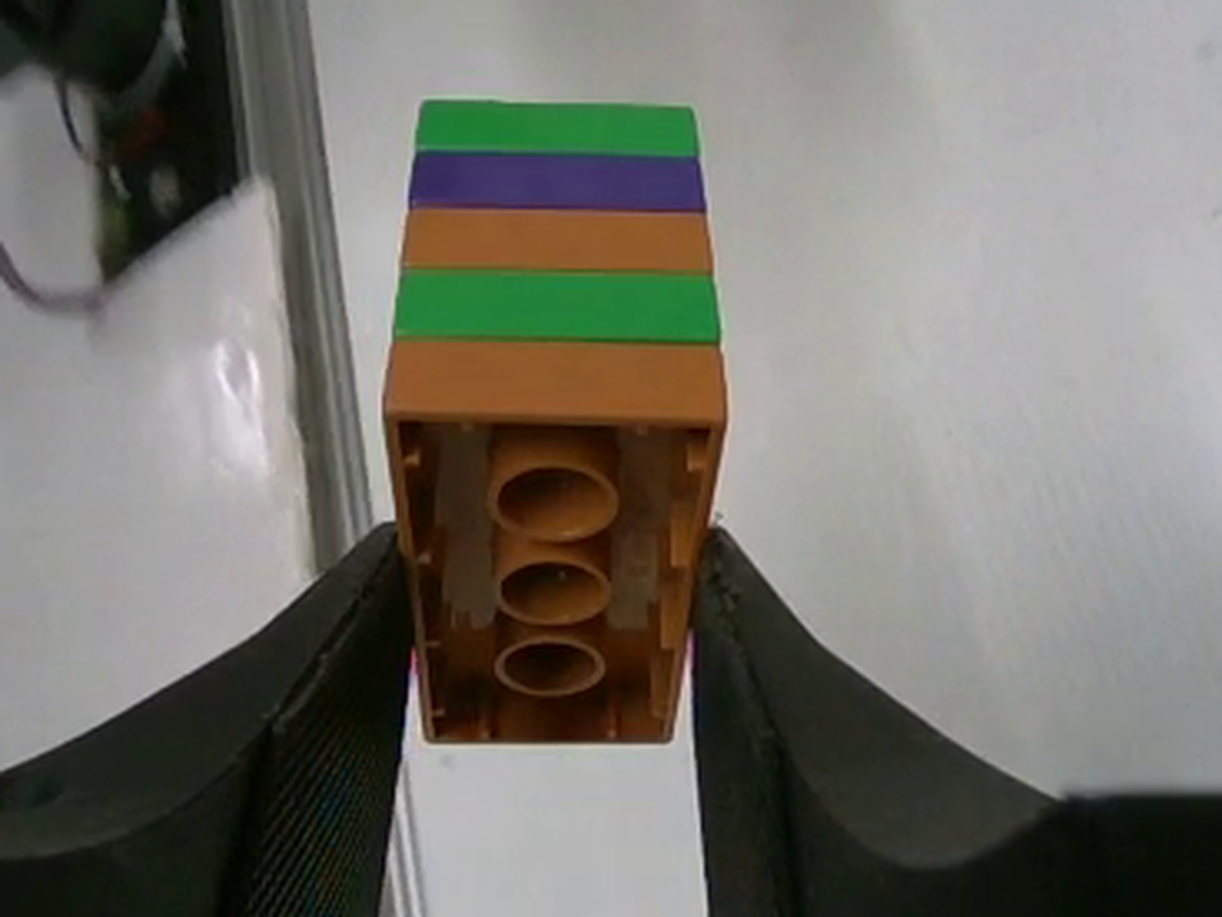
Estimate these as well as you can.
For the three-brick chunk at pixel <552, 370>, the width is 30 millimeters.
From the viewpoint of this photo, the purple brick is 136 millimeters away.
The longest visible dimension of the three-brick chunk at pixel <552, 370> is 76 millimeters.
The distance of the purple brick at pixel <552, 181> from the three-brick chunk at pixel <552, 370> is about 26 millimeters.
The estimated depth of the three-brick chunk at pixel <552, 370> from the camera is 120 millimeters.
